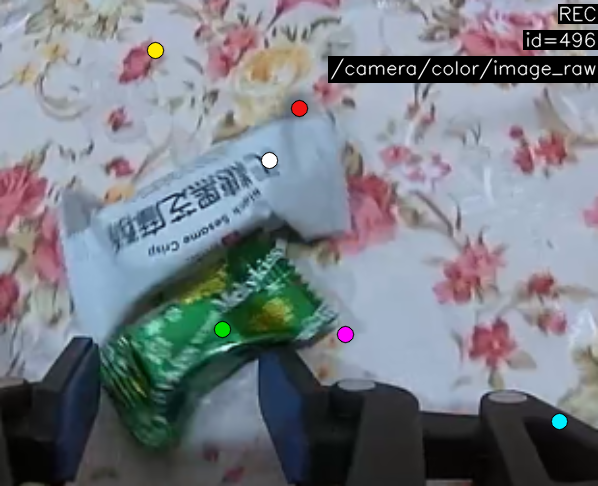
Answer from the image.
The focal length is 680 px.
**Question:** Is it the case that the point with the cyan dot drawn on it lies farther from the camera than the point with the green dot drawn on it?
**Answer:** No.

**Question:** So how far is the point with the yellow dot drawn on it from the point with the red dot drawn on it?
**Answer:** Roughly 0.063 meters.

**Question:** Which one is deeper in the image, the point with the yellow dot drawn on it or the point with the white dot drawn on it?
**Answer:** The point with the yellow dot drawn on it.

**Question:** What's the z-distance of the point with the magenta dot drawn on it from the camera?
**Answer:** Roughly 0.174 meters.

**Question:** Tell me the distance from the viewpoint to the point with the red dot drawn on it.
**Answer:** Roughly 0.193 meters.

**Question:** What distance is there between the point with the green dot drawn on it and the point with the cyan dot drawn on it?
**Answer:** Roughly 0.088 meters.

